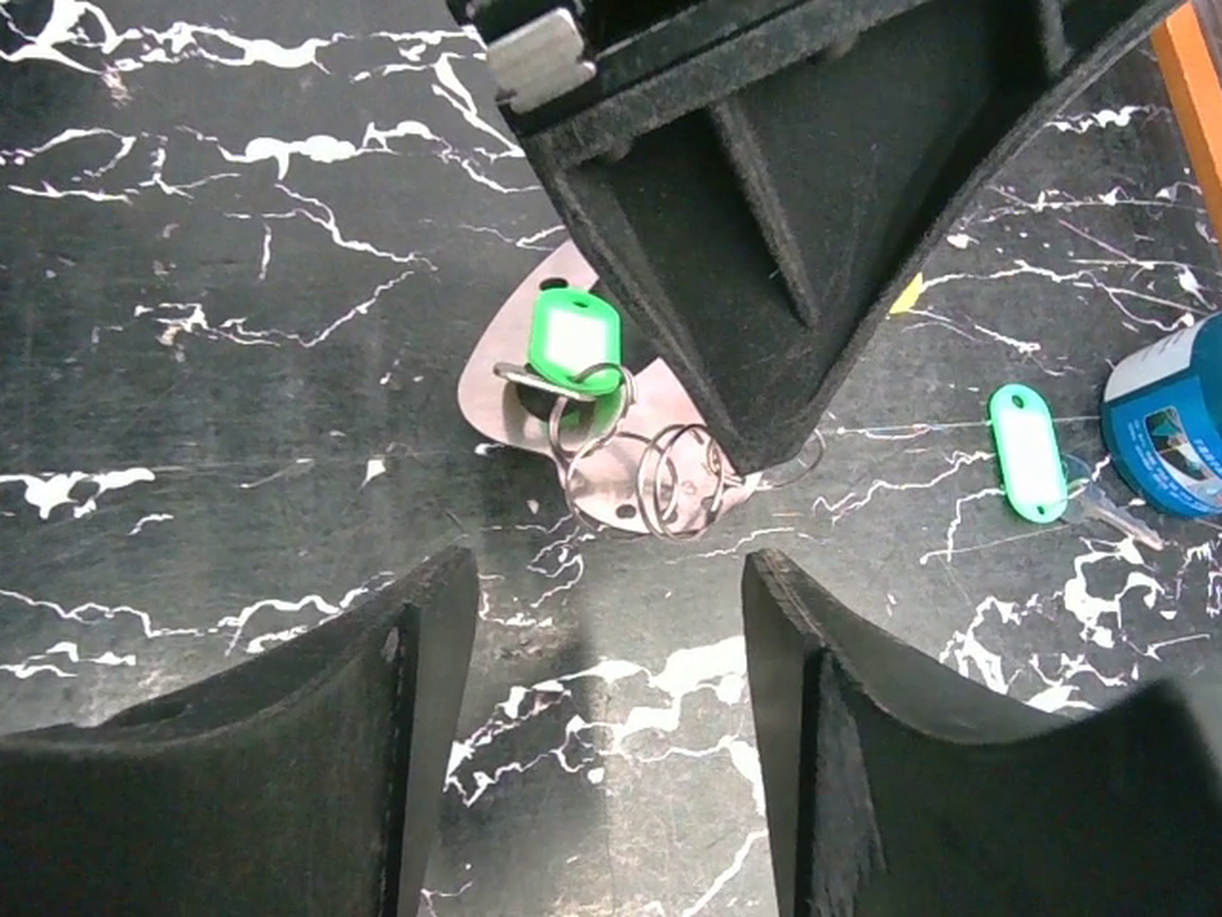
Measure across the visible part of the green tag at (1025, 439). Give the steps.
Physical size: about 4.8 cm
Edge pixels: (1014, 384), (1043, 522)
Apparent size = sqrt((1043 - 1014)^2 + (522 - 384)^2) = 141 px
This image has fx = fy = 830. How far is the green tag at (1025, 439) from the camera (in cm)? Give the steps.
Distance = focal length * physical size / apparent size = 830 * 4.8 / 141 = 28.3 cm
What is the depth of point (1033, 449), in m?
0.28
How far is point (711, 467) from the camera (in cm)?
23.4
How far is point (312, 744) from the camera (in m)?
0.07
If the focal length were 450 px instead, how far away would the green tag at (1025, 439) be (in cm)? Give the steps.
Distance = focal length * physical size / apparent size = 450 * 4.8 / 141 = 15.3 cm
